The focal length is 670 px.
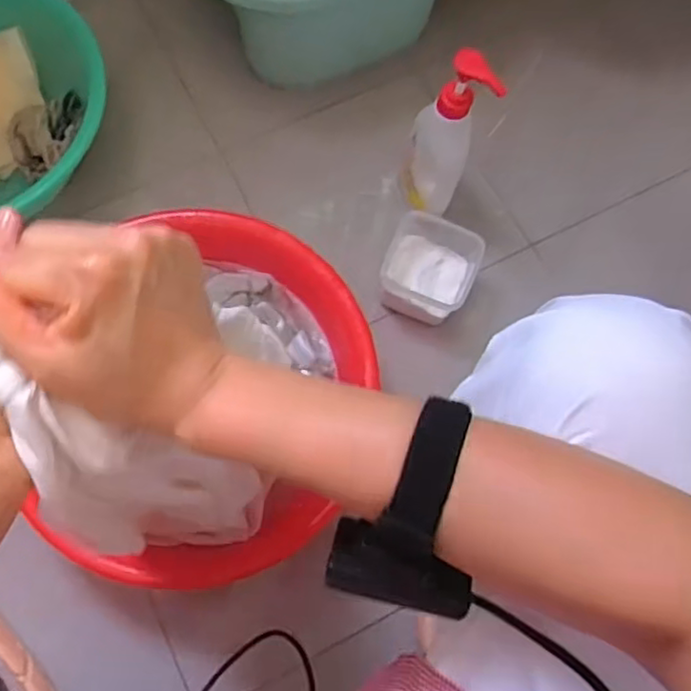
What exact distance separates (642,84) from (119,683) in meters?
1.005

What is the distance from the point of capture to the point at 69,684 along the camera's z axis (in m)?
0.689

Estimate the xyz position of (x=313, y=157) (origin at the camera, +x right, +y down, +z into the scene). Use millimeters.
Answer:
(-46, -253, 901)

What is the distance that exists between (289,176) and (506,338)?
0.586 metres

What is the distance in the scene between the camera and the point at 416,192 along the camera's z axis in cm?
82.5

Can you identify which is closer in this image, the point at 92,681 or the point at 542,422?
the point at 542,422

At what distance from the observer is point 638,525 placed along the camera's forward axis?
26.0 centimetres

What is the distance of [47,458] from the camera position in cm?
29.3

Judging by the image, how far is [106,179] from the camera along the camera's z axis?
0.871 metres

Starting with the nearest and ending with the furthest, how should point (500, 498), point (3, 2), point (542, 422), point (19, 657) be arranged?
point (500, 498) < point (542, 422) < point (19, 657) < point (3, 2)

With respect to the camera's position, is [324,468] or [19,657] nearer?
[324,468]

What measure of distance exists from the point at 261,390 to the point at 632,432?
174mm

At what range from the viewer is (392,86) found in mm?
924

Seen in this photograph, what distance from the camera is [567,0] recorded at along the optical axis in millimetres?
988

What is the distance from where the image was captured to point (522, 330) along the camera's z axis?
374 mm

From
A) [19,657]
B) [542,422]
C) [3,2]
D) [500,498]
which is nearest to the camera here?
[500,498]

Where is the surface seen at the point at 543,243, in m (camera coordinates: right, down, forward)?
(0.248, -0.130, 0.871)

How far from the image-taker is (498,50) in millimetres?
972

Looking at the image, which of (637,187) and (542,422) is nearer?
(542,422)

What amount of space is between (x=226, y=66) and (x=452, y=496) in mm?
789

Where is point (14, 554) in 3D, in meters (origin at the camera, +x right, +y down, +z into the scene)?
(-0.362, 0.227, 0.713)

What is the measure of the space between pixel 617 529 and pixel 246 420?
158 mm

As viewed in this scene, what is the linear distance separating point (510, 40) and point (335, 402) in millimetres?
849
